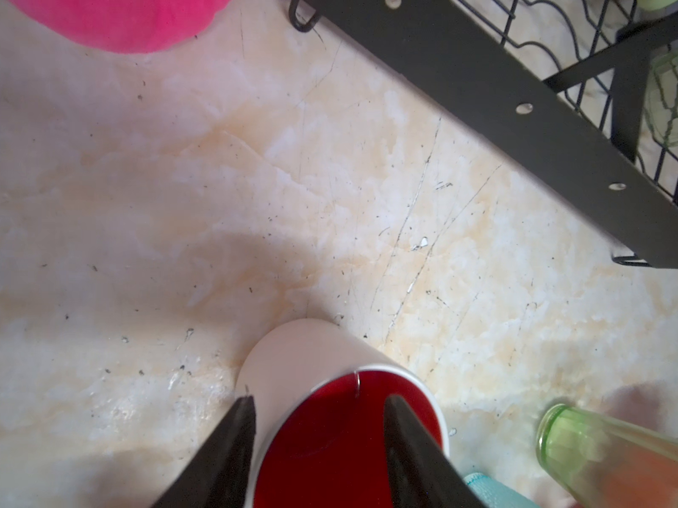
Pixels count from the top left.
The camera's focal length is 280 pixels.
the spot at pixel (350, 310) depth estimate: 19.3 centimeters.
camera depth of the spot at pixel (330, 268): 18.6 centimeters.
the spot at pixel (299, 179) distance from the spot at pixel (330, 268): 5.6 centimeters.
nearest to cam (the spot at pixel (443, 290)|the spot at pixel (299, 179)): The spot at pixel (299, 179).
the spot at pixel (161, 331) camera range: 14.7 centimeters.
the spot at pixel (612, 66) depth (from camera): 13.9 centimeters.
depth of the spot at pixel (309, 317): 18.1 centimeters.
